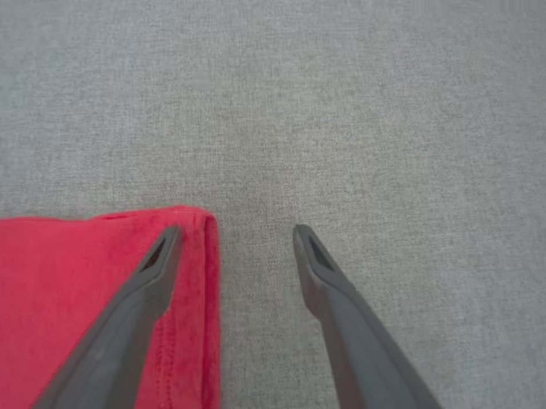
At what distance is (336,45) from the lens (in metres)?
0.162

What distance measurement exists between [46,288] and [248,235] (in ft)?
0.292

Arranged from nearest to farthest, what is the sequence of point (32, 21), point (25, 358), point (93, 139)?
1. point (25, 358)
2. point (93, 139)
3. point (32, 21)

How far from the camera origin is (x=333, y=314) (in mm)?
72

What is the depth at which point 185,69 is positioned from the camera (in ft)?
0.482

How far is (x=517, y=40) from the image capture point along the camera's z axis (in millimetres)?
182

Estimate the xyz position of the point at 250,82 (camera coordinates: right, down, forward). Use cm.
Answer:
(-1.2, -6.5, 14.8)

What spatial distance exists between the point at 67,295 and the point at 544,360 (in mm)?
208

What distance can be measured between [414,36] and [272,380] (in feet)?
0.656

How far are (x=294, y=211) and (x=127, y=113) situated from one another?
0.098 m

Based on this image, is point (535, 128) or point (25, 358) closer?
point (25, 358)

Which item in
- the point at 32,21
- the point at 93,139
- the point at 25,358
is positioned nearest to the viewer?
the point at 25,358

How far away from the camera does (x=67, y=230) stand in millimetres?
113

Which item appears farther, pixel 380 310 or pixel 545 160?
pixel 545 160

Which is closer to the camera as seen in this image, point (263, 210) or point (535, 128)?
point (263, 210)

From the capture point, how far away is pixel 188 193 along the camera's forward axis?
126mm

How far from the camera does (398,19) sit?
174 millimetres

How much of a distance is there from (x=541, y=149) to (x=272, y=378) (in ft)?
0.594

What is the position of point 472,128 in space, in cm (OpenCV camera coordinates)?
(10.5, -4.0, 15.4)

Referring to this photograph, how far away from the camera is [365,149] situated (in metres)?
0.143

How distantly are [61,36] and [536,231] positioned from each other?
0.278 meters

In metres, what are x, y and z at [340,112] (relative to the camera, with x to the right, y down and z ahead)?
(0.035, -0.048, 0.148)

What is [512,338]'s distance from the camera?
0.127 meters
